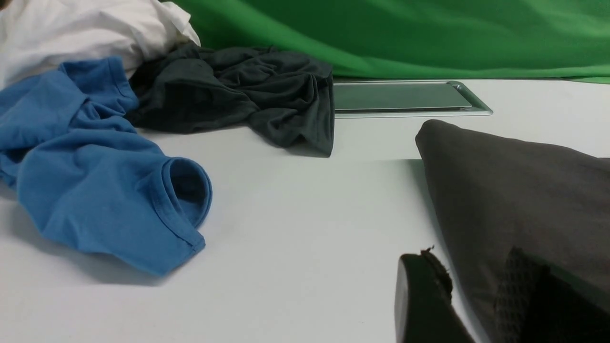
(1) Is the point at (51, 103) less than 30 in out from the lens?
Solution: yes
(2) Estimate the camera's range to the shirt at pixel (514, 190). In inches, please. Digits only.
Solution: 14.0
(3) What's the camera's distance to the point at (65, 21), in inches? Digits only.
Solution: 17.5
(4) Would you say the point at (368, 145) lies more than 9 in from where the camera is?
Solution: yes
